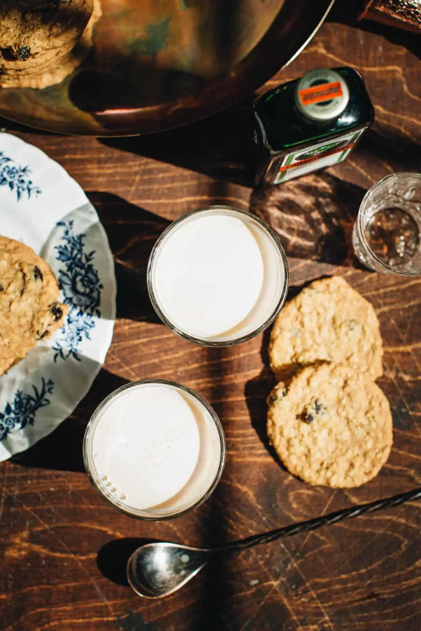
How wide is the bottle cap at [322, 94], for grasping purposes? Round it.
roughly 3 cm

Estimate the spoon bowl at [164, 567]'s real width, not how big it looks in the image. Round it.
3 cm or so.

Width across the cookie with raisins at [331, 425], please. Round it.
About 8 cm across.

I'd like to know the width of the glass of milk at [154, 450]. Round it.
Maybe 8 cm.

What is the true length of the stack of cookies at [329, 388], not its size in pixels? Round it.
12 cm or so.

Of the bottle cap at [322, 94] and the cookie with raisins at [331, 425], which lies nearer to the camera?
Looks like the bottle cap.

